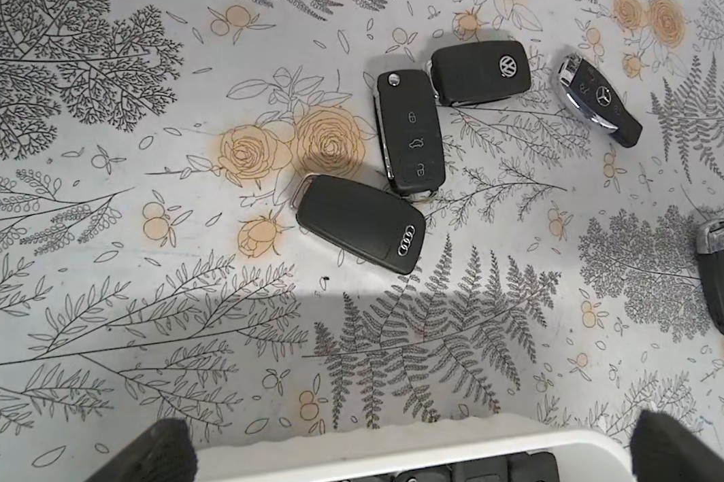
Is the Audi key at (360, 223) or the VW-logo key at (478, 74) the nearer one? Audi key
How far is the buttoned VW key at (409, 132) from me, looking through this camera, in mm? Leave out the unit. 249
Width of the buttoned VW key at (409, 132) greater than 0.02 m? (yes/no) yes
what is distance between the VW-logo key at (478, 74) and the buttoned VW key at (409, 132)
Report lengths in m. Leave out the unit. 0.058
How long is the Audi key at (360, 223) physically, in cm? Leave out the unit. 6.7
